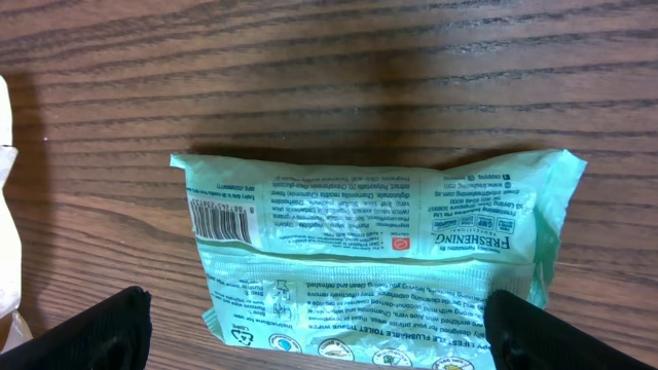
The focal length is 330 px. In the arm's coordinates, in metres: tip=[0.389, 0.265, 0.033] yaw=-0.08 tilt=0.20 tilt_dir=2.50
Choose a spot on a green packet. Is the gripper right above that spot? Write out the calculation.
Green packet: pixel (360, 256)
Where the gripper would land: (333, 278)
Gap right in the picture ~ 0.008 m
Gap up in the picture ~ 0.009 m
Picture right, in the arm's axes = (cos(yaw), sin(yaw)) = (cos(-0.08), sin(-0.08)) = (0.997, -0.080)
Picture up, in the arm's axes = (-sin(yaw), cos(yaw)) = (0.080, 0.997)
Move = gap right * picture right + gap up * picture up = 0.008 * (0.997, -0.080) + 0.009 * (0.080, 0.997) = (0.009, 0.008) m
Target = tip + move = (0.389, 0.265) + (0.009, 0.008) = (0.398, 0.273) m
Distance to move = sqrt(0.009**2 + 0.008**2) = 0.012 m
Lined up (within 0.02 m)? 0.012 < 0.02, so yes
